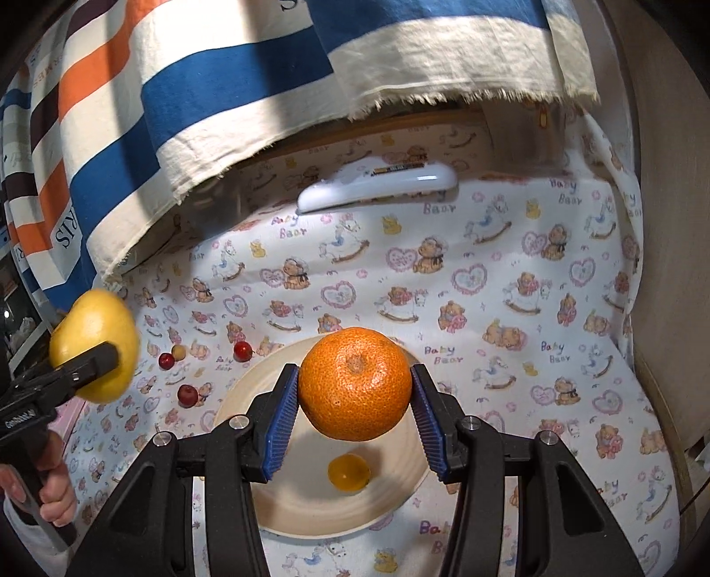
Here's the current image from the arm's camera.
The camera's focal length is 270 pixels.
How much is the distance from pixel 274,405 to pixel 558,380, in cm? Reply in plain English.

Measured in 3D, the distance from pixel 274,405 to pixel 558,380 is 26.2 cm.

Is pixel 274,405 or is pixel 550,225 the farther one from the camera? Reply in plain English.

Seen from the camera, of pixel 274,405 and pixel 550,225 the further one is pixel 550,225.

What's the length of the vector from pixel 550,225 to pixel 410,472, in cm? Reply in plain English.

The 3D distance between pixel 550,225 and pixel 410,472 comes to 24.0 cm.

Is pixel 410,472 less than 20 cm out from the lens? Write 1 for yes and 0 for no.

1

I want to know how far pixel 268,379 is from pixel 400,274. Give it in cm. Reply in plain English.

The 3D distance between pixel 268,379 and pixel 400,274 comes to 16.7 cm.

